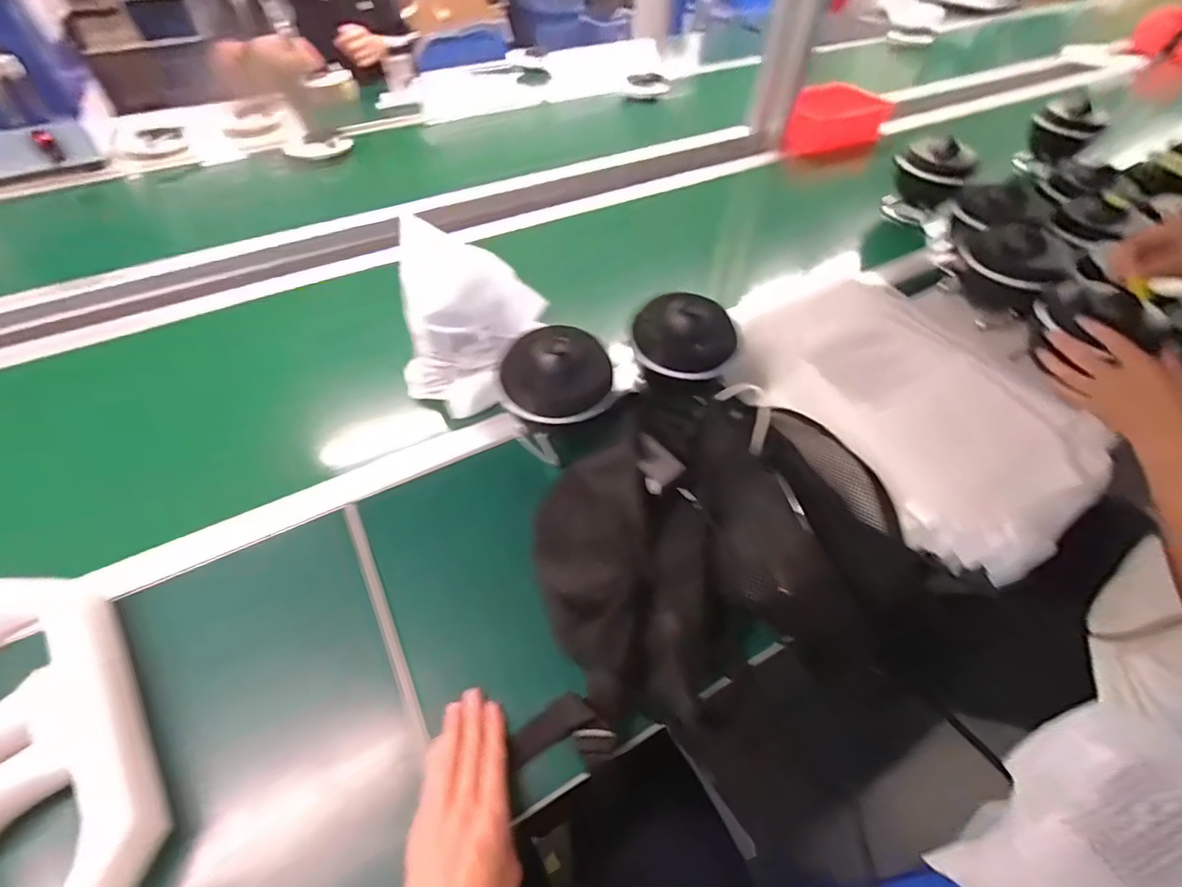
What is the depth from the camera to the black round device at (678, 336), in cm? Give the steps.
Edge pixels: (630, 336), (739, 336)
Physical span across the view ~ 13.4 cm
Apparent span = 739 - 630 = 109 px
Focal length ~ 500 px
Distance = focal length * physical span / apparent span = 500 * 13.4 / 109 = 61.5 cm
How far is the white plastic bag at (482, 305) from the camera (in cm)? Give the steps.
Edge pixels: (454, 237), (454, 419)
Physical span across the view ~ 23.8 cm
Apparent span = 419 - 237 = 182 px
Distance = focal length * physical span / apparent span = 500 * 23.8 / 182 = 65.4 cm
